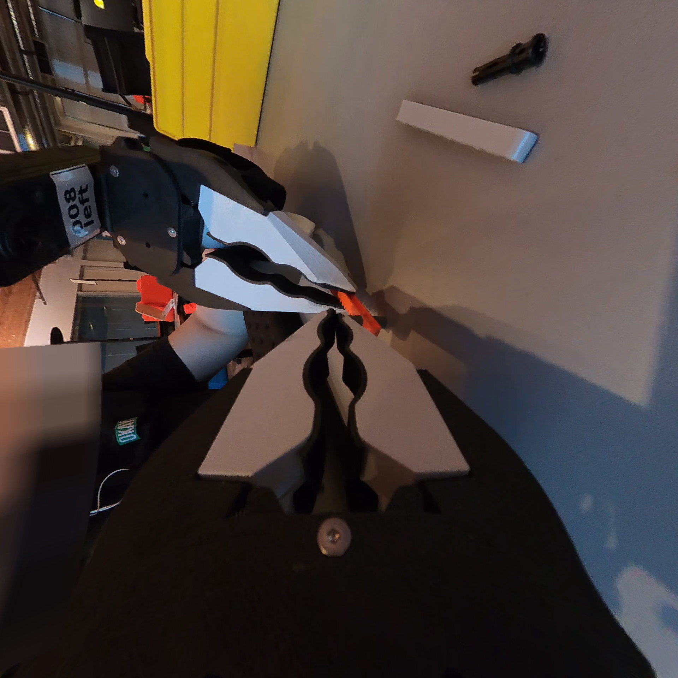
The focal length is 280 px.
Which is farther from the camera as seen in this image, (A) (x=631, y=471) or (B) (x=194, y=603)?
(A) (x=631, y=471)

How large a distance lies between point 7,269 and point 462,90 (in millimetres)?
202

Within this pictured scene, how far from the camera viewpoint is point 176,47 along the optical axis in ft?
0.804

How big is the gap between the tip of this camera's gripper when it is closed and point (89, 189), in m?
0.155

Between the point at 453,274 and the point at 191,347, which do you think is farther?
the point at 191,347

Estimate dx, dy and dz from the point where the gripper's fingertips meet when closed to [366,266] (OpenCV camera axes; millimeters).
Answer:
(19, -31, 22)

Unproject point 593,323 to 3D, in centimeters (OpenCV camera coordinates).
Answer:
(7.5, -0.5, 8.4)

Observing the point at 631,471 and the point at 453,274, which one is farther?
the point at 453,274

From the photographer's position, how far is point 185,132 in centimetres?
29.6

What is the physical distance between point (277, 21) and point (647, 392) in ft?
1.256

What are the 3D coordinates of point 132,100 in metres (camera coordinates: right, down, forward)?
(-2.897, -3.353, 3.993)

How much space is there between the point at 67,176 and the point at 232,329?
0.983ft

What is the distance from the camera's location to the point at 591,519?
88mm

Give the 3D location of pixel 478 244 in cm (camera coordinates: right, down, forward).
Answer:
(5.5, -3.7, 11.3)

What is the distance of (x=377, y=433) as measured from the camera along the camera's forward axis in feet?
0.241

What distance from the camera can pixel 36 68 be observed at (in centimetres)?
434.4

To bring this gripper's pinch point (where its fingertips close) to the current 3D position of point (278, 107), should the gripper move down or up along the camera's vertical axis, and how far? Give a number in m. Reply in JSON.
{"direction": "up", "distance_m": 0.208}

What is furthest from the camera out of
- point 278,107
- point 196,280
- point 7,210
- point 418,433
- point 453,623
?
point 278,107

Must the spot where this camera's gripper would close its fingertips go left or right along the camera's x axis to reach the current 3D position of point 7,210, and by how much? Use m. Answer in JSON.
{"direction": "left", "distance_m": 0.132}

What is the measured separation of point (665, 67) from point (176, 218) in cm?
19.8

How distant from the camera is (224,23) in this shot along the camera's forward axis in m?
0.247

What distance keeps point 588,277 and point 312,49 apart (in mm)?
252

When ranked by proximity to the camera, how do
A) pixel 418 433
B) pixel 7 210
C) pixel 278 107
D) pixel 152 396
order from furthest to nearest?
pixel 152 396 > pixel 278 107 > pixel 7 210 > pixel 418 433

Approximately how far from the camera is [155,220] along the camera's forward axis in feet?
0.552

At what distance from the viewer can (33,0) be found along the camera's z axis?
4027mm

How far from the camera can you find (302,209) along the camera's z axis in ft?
0.799

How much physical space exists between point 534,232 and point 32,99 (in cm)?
770.0
